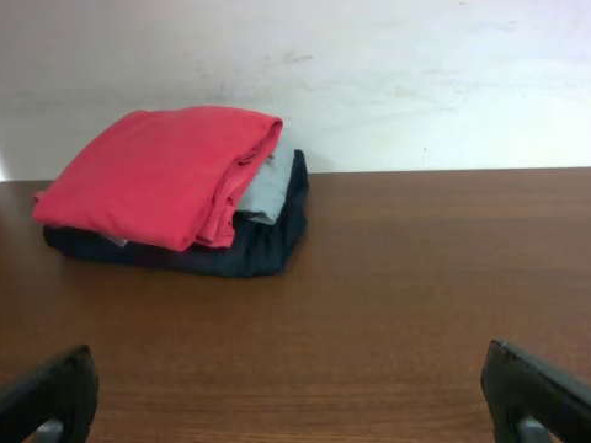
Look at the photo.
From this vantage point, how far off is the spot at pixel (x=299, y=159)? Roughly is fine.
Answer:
It's 58 cm away.
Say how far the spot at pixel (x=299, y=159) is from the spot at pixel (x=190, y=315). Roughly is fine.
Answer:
Approximately 30 cm.
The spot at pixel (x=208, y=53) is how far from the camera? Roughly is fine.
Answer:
Depth: 56 cm.
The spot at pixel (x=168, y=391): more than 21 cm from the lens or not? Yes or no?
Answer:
yes
